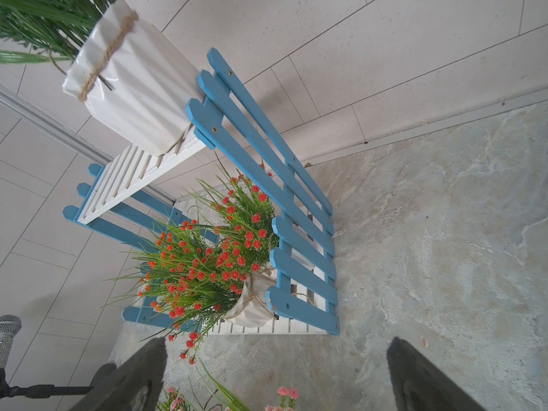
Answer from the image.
distance from camera to the surface at (182,349)? About 49.0 cm from the camera.
What's the depth to the surface at (243,131)? Roughly 24.8 cm.
Please tell me the depth of the surface at (102,105) as seen from the camera. Estimated at 18.9 cm.
I want to know how far the surface at (162,396) is from the camera. The depth is 45.5 cm.
Of the surface at (515,270) and the surface at (372,88), which has the smaller depth? I'd say the surface at (515,270).
I'd like the distance from the camera to the surface at (546,72). Around 31.7 cm.
